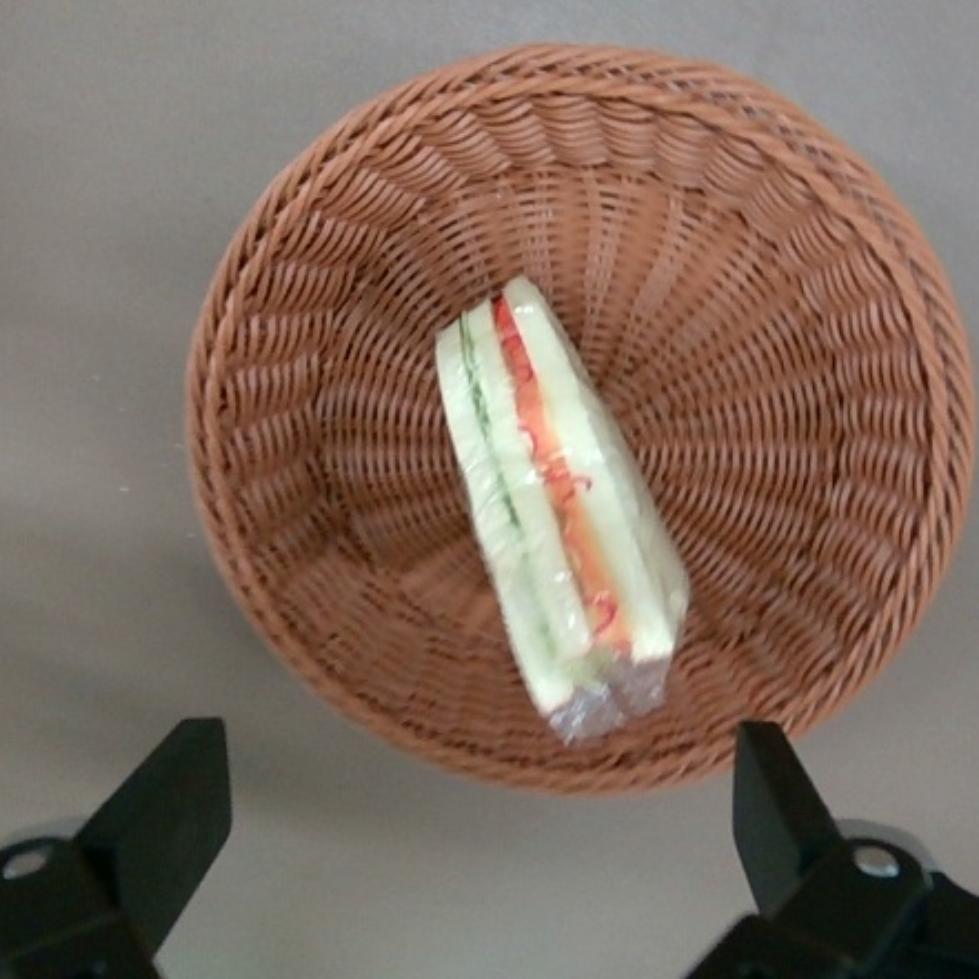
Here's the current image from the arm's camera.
<question>Please say whether the basket at pixel (283, 338) is too wide for gripper fingers that open to 20 inches. (yes/no)</question>
<answer>No.</answer>
<question>Express, in the camera's frame, the shift needed to bring the basket at pixel (283, 338) to the location of the sandwich at pixel (551, 500): left/right, up/down, forward/back. Give it in inches.</question>
<answer>4.1 inches to the right, 2.4 inches down and 1.9 inches back.</answer>
